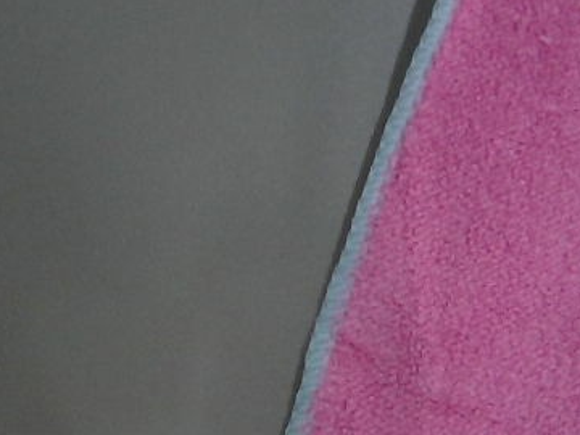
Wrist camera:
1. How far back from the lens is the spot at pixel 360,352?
178 mm.
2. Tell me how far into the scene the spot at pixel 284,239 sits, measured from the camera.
178 mm.
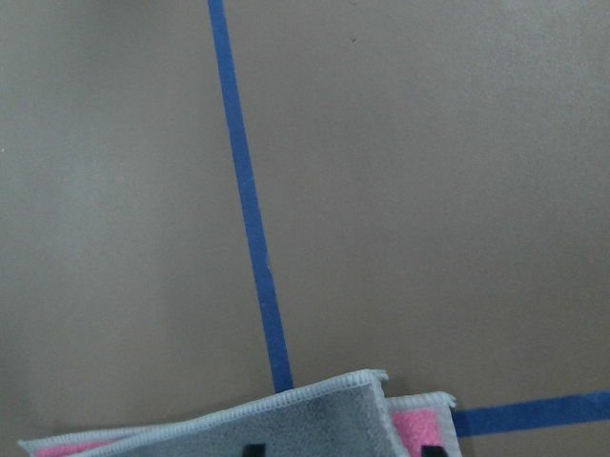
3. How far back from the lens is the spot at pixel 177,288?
242 mm.
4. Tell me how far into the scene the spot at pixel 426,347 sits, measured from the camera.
189 mm.
